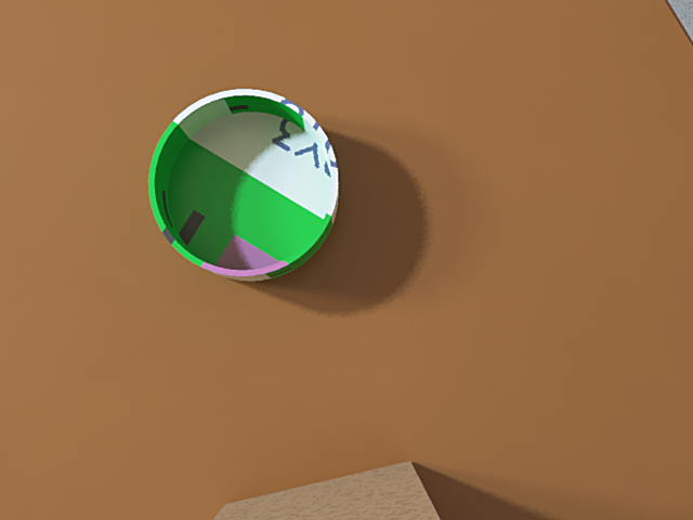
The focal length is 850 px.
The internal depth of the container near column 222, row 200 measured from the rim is 18 mm.
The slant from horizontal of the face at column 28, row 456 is 0°.
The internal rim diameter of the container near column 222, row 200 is 53 mm.
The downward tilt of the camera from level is 84°.
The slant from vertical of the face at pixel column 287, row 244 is 90°.
